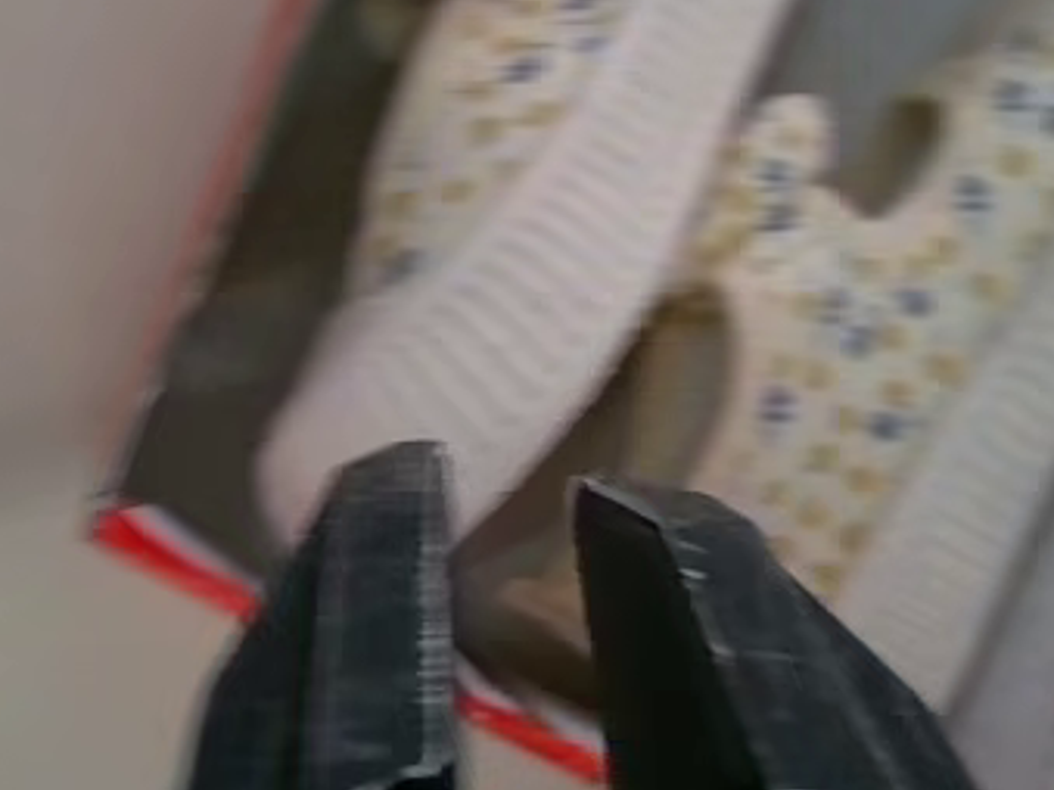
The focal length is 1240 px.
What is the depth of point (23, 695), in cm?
20.3
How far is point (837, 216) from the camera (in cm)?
17.6
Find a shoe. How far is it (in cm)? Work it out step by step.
Location: (576, 85)
Endpoints: (413, 63), (701, 194)
Apparent span = √((701 - 413)² + (194 - 63)²) = 316 px
Physical span ≈ 4.5 cm
Distance from the camera = focal length · physical span / apparent span = 1240 · 4.5 / 316 = 17.7 cm
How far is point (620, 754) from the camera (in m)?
0.090
